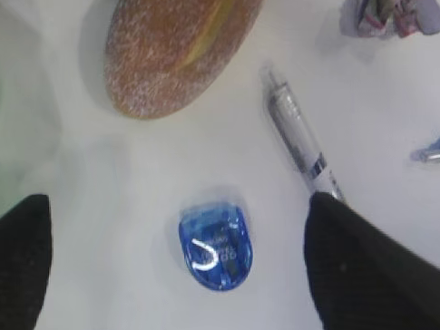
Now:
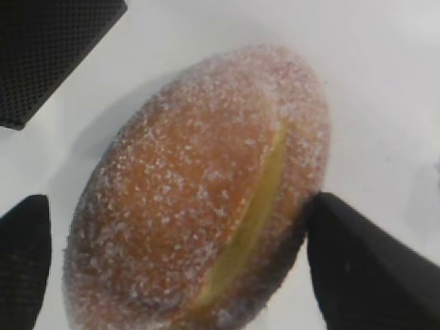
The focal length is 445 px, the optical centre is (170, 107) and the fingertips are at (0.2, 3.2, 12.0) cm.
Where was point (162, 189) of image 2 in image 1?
out of view
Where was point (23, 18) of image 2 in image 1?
out of view
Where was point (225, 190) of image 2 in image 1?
out of view
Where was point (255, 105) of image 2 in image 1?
out of view
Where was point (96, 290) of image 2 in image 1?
[129, 52]
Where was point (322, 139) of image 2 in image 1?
out of view
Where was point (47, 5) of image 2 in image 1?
out of view
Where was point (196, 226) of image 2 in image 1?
[187, 14]
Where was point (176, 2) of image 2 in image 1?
out of view
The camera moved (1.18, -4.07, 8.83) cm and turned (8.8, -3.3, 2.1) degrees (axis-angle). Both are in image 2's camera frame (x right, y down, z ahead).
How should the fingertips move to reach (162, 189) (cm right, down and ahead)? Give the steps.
Same point in image 1: out of view, so can't triangulate
Depth ≈ 11.2 cm
Right of the camera = (x - centre x) · depth / focal length = (162 - 170) · 11.2 / 445 = -0.2 cm
Down from the camera = (y - centre y) · depth / focal length = (189 - 107) · 11.2 / 445 = 2.1 cm
Offset = (right, down, depth) - fingertips = (-0.2, 2.1, 11.2) - (0.2, 3.2, 12.0) = (-0.4, -1.1, -0.8) cm
Between the fingers? maybe
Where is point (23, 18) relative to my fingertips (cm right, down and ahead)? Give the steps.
Same point in image 1: out of view, so can't triangulate
Depth ≈ 14.2 cm
Right of the camera = (x - centre x) · depth / focal length = (23 - 170) · 14.2 / 445 = -4.7 cm
Down from the camera = (y - centre y) · depth / focal length = (18 - 107) · 14.2 / 445 = -2.8 cm
Offset = (right, down, depth) - fingertips = (-4.7, -2.8, 14.2) - (0.2, 3.2, 12.0) = (-4.9, -6.0, 2.2) cm
Between the fingers? no
